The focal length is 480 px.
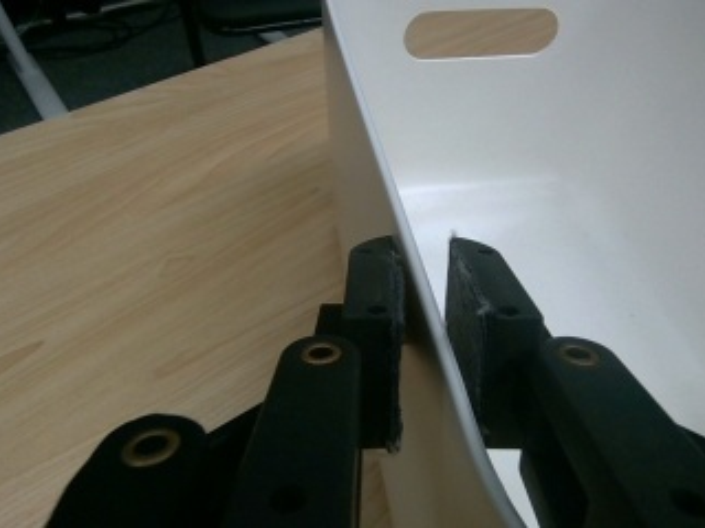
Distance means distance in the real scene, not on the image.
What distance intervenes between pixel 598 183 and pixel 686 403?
13.1cm

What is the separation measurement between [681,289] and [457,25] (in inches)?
14.22

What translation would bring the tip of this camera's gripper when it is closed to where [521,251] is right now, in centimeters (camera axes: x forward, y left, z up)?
(15.7, -8.1, 1.5)

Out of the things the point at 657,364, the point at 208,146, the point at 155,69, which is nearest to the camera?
the point at 657,364

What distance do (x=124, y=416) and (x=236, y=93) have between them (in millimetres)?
273

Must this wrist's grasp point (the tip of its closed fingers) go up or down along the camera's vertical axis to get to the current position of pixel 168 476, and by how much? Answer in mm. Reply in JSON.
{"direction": "down", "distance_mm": 17}

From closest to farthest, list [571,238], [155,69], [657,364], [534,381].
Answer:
[534,381] → [657,364] → [571,238] → [155,69]

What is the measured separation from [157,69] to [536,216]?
162.3 centimetres

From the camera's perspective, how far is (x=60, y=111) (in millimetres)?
1396

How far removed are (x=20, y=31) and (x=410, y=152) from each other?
6.353ft

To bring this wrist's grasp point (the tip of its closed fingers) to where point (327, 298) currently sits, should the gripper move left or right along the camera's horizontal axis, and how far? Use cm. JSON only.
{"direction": "left", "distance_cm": 2.9}

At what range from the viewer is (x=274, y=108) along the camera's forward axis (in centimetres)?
38.2

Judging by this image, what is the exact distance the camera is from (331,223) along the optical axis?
299 millimetres

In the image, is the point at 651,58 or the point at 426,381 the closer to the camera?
the point at 426,381

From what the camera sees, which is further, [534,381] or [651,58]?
[651,58]

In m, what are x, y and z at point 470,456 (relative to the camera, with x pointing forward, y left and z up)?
(0.070, -0.018, -0.029)

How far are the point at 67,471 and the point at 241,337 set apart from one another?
0.09 m

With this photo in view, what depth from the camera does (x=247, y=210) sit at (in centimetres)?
30.7

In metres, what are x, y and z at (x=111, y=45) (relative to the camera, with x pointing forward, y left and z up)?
(1.683, 0.829, 0.756)

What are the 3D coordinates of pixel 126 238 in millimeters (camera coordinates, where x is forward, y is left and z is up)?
(291, 134, 15)

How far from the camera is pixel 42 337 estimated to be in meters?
0.25

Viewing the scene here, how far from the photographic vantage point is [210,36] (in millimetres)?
1631

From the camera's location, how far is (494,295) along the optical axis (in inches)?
3.14

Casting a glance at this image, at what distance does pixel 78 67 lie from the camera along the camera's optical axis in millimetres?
1600

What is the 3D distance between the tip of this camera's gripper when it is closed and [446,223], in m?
0.18

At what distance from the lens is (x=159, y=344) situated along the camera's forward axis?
0.24 m

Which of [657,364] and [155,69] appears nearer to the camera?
[657,364]
